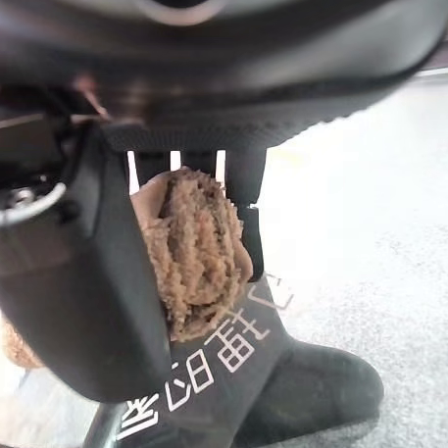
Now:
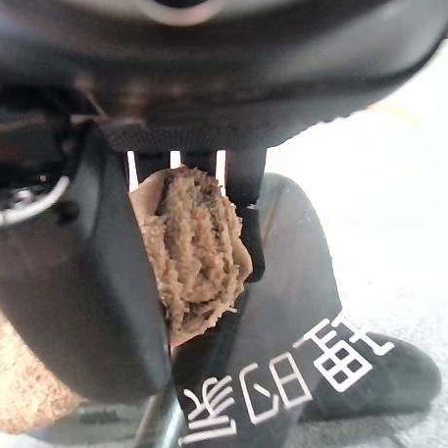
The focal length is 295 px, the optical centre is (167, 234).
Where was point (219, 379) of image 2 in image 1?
hidden
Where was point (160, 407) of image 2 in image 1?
[104, 407]
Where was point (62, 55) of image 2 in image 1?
on the gripper
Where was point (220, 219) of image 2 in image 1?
moved
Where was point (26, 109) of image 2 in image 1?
on the gripper
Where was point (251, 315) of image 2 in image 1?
hidden
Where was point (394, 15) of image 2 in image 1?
on the gripper
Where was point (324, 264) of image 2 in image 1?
hidden
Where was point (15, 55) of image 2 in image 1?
on the gripper
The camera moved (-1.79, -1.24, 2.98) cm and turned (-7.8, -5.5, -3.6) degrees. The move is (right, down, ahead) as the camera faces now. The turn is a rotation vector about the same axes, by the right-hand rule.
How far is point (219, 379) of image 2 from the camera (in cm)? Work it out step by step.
Same point in image 1: hidden, so can't triangulate
Depth by eye ≈ 12.5 cm
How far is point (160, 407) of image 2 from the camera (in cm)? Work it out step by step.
Same point in image 1: (104, 407)
Lens distortion: small
Corrected for the turn = (104, 407) rotated by (7.8, 5.5, 3.6) degrees = (128, 351)
Parallax in y = 351 − 407 = -56 px
Pixels from centre = 351 − 234 = 117 px
Depth = (focal length × move down − pixels from centre × move ahead) / parallax = (295 × (-1.24) − 117 × 2.98) / (-56) = (-365.8 − 348.66) / (-56) = -714.46 / (-56) = 12.8 cm
